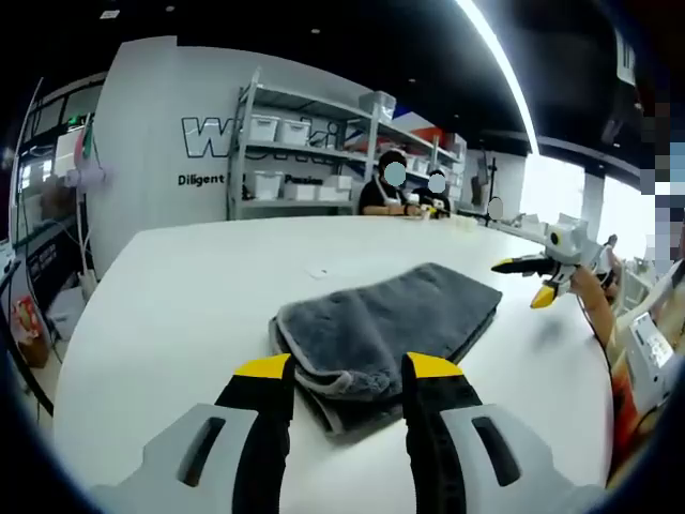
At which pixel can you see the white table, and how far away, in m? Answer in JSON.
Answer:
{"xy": [182, 311], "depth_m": 0.258}

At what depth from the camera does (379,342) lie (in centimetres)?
21.1

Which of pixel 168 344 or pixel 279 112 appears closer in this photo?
pixel 168 344

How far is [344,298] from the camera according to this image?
0.30m

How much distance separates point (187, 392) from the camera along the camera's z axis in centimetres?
14.5

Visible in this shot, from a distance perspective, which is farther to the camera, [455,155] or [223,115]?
[455,155]

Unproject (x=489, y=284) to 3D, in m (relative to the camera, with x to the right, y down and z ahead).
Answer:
(0.353, 0.067, 0.481)

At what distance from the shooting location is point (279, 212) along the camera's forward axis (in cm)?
261.2

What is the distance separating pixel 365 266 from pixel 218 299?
319 mm

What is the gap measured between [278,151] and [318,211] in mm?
946

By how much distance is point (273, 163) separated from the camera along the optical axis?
2.46m

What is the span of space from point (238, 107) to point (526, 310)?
2849 millimetres

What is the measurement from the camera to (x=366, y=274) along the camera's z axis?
0.47 m

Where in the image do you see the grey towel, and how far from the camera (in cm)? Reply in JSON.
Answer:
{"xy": [391, 327], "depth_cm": 25.4}

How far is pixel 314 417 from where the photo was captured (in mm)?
157

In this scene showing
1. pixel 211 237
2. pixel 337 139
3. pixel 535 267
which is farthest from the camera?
pixel 337 139

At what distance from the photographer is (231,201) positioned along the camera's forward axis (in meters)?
2.20

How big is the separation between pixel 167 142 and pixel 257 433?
2.65 m

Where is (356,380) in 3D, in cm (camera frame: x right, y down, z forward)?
(0.7, 8.1, 13.4)
